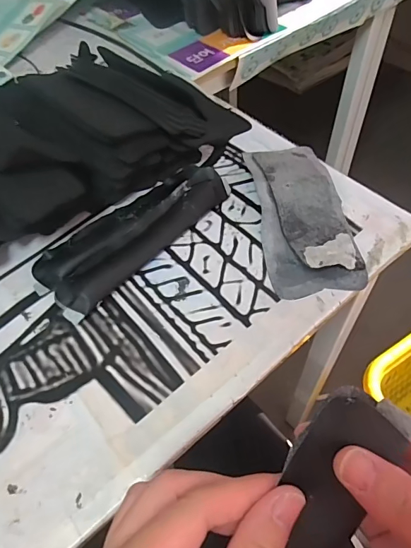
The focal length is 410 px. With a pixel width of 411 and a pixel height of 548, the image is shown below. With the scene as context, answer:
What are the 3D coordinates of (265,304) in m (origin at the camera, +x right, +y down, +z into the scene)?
(0.059, 0.030, 0.398)

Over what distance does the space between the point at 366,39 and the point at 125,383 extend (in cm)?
108.4

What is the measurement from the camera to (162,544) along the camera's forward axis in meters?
0.160

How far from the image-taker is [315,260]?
0.400m

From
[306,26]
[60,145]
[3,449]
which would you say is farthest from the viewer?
[306,26]

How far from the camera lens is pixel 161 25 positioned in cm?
82.1

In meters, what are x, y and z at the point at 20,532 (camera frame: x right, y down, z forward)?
(-0.136, 0.190, 0.300)

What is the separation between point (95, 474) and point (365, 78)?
3.936 feet

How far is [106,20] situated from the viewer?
0.847 meters

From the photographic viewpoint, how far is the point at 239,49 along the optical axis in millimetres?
722

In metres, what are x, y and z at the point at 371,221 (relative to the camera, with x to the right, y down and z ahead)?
(0.185, -0.059, 0.457)

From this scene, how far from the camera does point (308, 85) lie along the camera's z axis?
2.331 metres

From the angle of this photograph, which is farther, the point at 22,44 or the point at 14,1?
the point at 14,1

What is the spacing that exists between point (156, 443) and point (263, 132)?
42.6 centimetres

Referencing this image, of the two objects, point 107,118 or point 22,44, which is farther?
point 22,44

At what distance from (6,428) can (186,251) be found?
0.777 ft

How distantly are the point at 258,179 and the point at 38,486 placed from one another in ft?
1.204

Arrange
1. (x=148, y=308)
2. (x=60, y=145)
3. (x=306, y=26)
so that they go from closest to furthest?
(x=148, y=308) → (x=60, y=145) → (x=306, y=26)

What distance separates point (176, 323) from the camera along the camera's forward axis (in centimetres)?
39.3

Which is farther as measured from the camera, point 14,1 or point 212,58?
point 14,1

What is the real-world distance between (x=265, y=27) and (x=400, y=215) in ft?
1.646

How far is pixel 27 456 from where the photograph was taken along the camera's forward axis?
330mm

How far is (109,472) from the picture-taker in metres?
0.319
